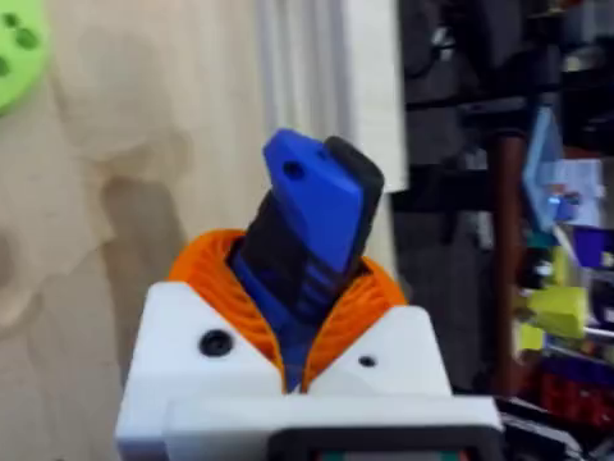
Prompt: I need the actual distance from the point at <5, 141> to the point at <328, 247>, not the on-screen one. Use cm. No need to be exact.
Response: 16 cm

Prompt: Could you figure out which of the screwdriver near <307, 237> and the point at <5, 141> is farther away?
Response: The point at <5, 141>

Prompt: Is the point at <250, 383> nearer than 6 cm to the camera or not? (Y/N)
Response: N

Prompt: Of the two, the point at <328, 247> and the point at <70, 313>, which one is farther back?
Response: The point at <70, 313>

